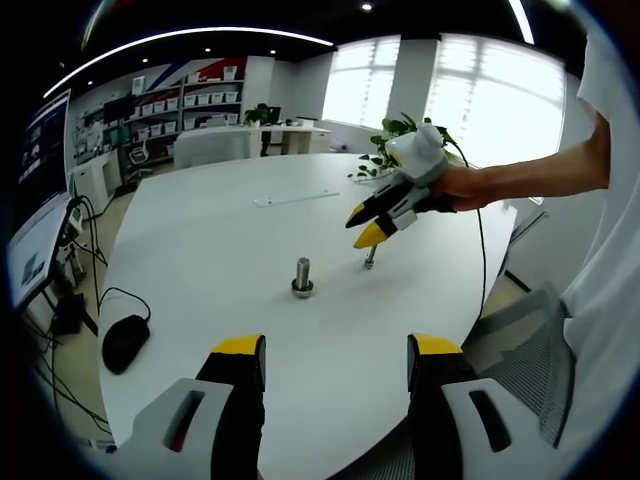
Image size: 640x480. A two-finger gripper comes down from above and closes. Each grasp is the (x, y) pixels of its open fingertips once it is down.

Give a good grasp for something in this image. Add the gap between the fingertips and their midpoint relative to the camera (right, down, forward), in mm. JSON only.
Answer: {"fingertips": [[289, 277], [314, 274]], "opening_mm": 41, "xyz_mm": [-48, 49, 330]}

